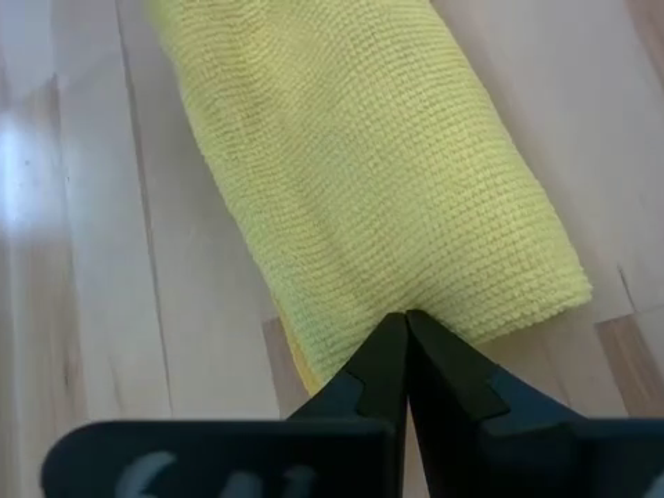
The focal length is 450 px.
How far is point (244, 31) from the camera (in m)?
0.134
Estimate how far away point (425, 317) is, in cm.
10.1
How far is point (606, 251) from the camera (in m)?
0.103
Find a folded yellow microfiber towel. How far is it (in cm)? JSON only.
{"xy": [371, 180], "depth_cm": 11.2}
